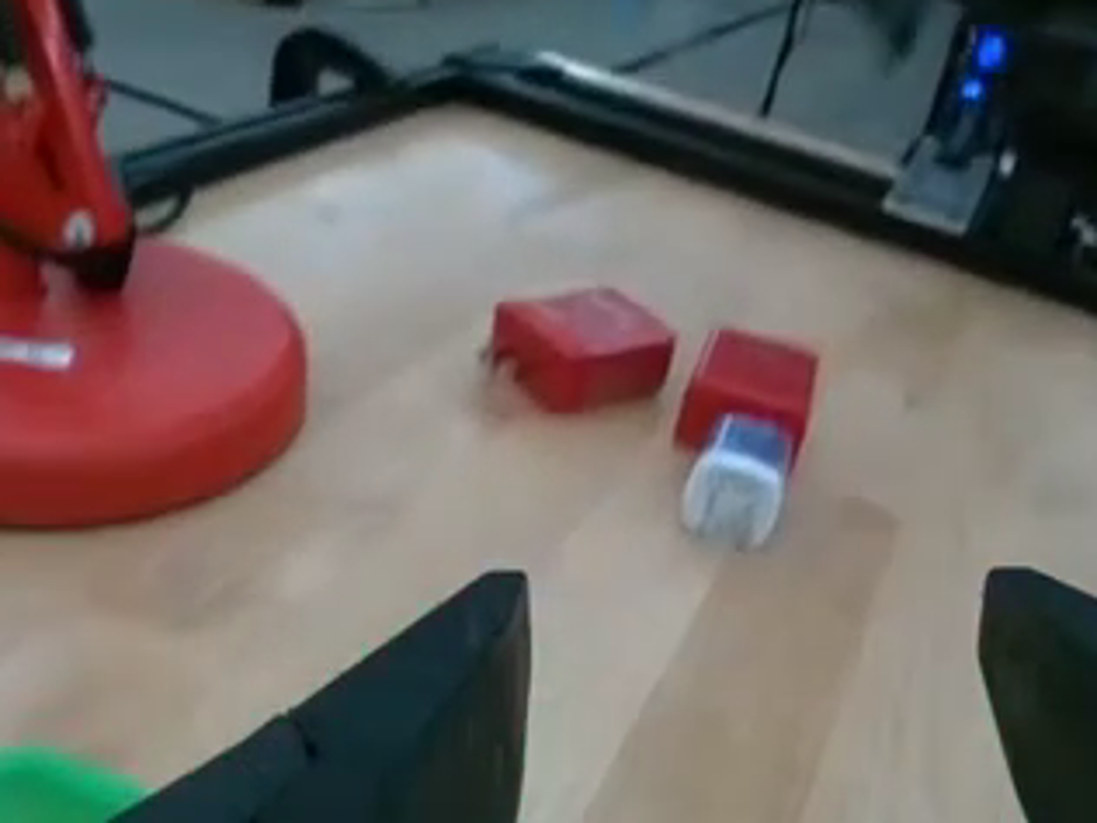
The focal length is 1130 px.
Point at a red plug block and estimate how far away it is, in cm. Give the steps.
Pixel: (581, 345)
Edges: (495, 363), (670, 337)
Span in pixels = √((670 − 495)² + (363 − 337)²) = 177 px
Actual span ≈ 6.6 cm
Depth = focal length × actual span / span in pixels = 1130 × 6.6 / 177 = 42.1 cm
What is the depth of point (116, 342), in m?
0.341
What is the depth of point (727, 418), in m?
0.380
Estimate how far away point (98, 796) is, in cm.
17.3
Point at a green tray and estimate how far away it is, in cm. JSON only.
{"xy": [32, 796], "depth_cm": 17.3}
